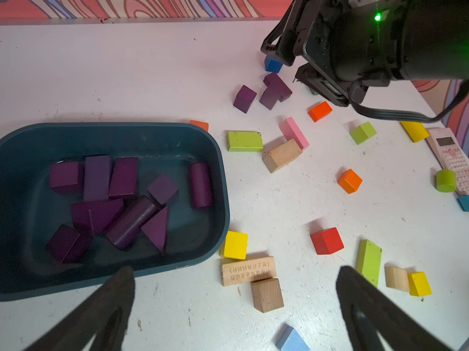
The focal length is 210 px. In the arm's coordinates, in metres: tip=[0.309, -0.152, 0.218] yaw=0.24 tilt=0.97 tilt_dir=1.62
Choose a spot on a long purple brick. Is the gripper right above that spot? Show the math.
Long purple brick: pixel (121, 235)
Spot straight below the gripper: (193, 277)
Gap right in the picture ≈ -0.089 m
Gap up in the picture ≈ 0.041 m
Picture right, in the arm's axes = (cos(yaw), sin(yaw)) = (cos(0.24), sin(0.24)) = (0.971, 0.238)
Picture up, in the arm's axes = (-sin(yaw), cos(yaw)) = (-0.238, 0.971)
Move = gap right × picture right + gap up × picture up = -0.089 × (0.971, 0.238) + 0.041 × (-0.238, 0.971) = (-0.096, 0.019) m
New position = tip + move = (0.309, -0.152) + (-0.096, 0.019) = (0.213, -0.133) m
Distance to move = √((-0.096)² + 0.019²) = 0.098 m
Lined up (within 0.02 m)? 0.098 ≥ 0.02, so no
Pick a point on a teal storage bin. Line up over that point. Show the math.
Teal storage bin: pixel (15, 211)
Spot straight below the gripper: (193, 277)
Gap right in the picture ≈ -0.204 m
Gap up in the picture ≈ 0.062 m
Picture right, in the arm's axes = (cos(yaw), sin(yaw)) = (cos(0.24), sin(0.24)) = (0.971, 0.238)
Picture up, in the arm's axes = (-sin(yaw), cos(yaw)) = (-0.238, 0.971)
Move = gap right × picture right + gap up × picture up = -0.204 × (0.971, 0.238) + 0.062 × (-0.238, 0.971) = (-0.213, 0.012) m
New position = tip + move = (0.309, -0.152) + (-0.213, 0.012) = (0.096, -0.140) m
Distance to move = √((-0.213)² + 0.012²) = 0.213 m
Lined up already (within 0.02 m)? 0.213 ≥ 0.02, so no
